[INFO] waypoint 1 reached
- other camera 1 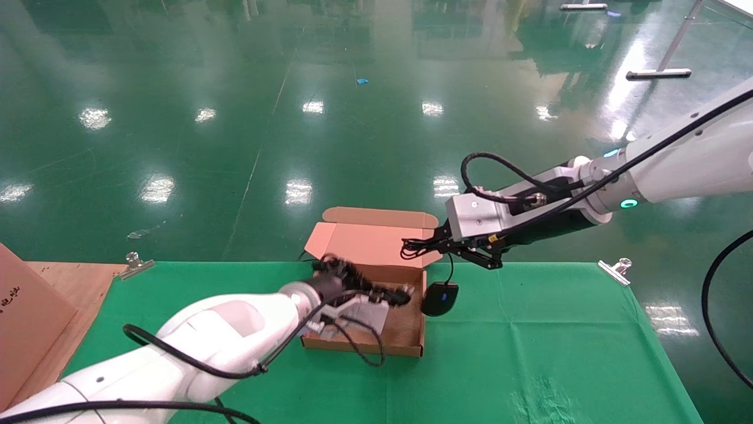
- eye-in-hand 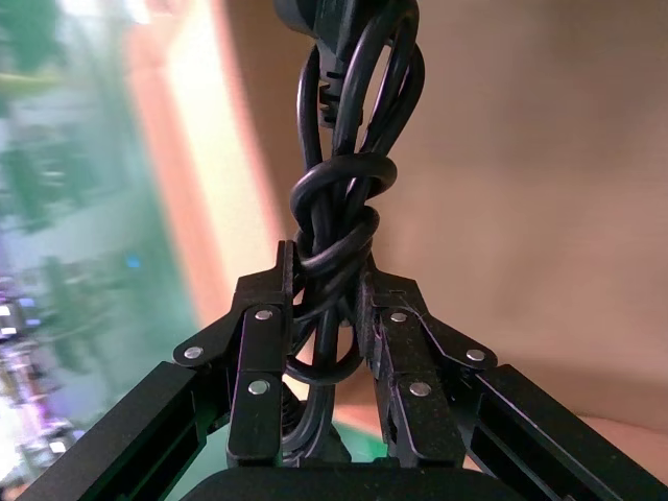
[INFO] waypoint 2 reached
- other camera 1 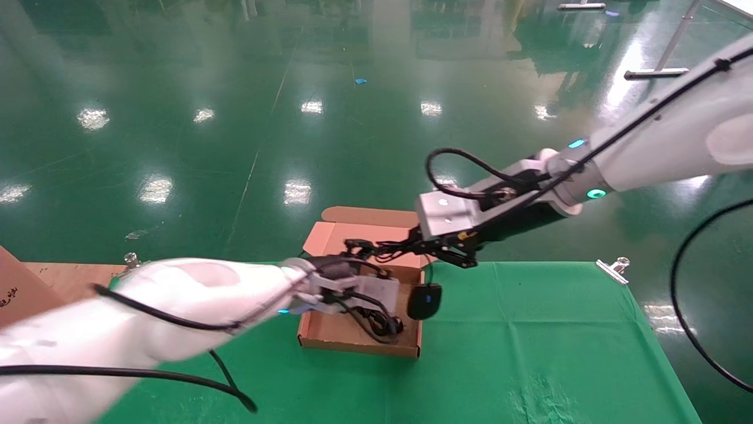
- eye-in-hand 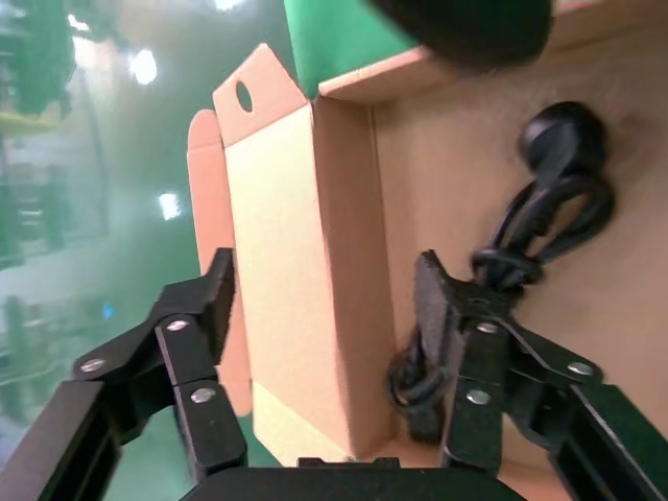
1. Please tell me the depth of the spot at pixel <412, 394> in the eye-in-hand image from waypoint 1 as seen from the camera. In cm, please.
9.5 cm
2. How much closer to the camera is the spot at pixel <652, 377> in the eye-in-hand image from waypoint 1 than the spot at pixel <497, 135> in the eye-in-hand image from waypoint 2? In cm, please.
6.4 cm
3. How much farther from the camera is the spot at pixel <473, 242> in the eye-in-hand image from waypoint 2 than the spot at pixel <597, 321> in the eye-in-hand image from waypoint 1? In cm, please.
7.4 cm
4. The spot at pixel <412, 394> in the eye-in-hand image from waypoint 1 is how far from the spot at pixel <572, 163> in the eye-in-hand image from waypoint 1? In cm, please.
13.1 cm
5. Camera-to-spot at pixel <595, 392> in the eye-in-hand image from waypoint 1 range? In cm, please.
20.6 cm
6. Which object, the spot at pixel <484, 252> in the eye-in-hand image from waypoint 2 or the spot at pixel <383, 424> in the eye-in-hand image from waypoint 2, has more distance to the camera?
the spot at pixel <383, 424> in the eye-in-hand image from waypoint 2
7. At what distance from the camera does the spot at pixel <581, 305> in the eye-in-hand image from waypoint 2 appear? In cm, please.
23.9 cm
